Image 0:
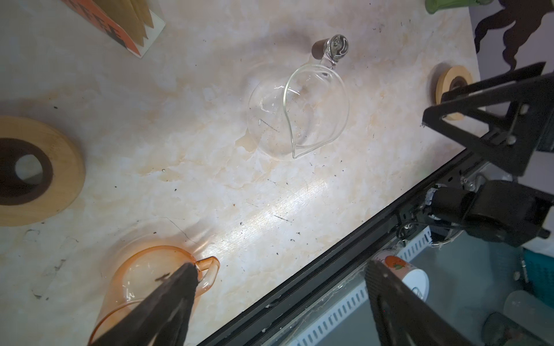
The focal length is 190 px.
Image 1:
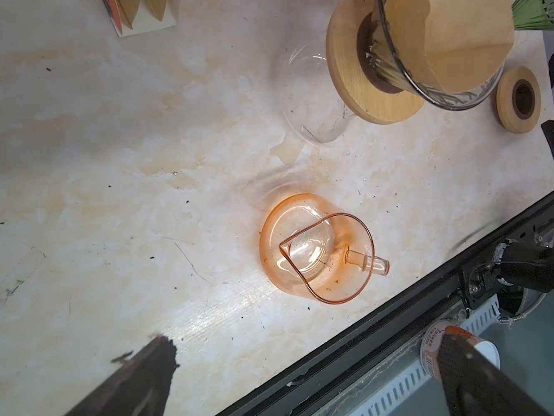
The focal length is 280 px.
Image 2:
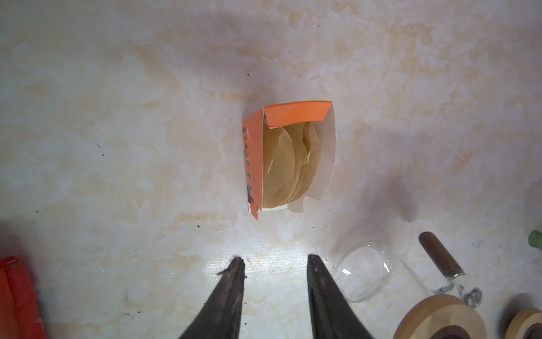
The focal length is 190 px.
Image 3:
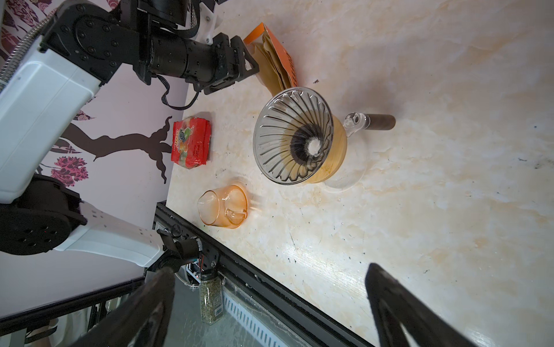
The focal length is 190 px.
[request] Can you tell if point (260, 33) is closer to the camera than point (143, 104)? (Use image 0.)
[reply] Nope
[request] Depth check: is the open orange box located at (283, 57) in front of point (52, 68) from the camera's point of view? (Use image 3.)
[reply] Nope
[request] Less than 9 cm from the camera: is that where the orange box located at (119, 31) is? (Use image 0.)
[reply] Nope
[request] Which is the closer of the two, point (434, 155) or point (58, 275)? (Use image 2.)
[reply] Point (58, 275)
